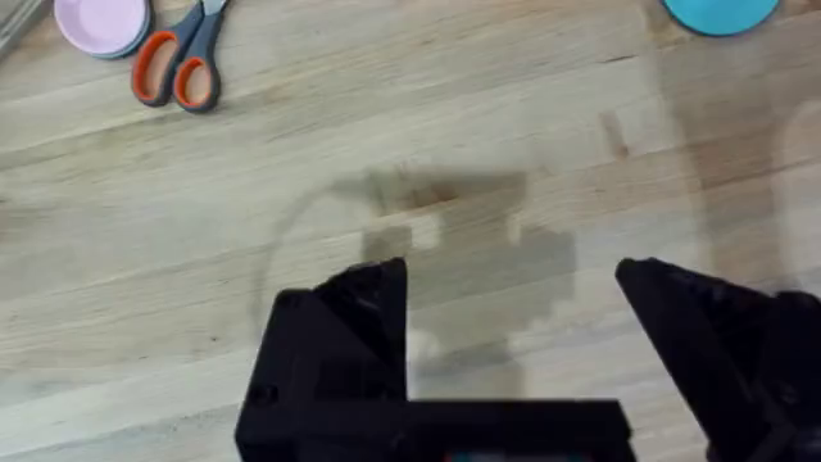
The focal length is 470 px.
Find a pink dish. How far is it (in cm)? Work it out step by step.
Pixel: (99, 21)
Opposite edges: (60, 30), (152, 30)
Apparent span = 152 - 60 = 92 px
Real span: about 7.8 cm
Distance = focal length * real span / apparent span = 470 * 7.8 / 92 = 39.8 cm
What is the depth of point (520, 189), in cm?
43.3
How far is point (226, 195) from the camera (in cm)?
43.5
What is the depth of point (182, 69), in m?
0.420
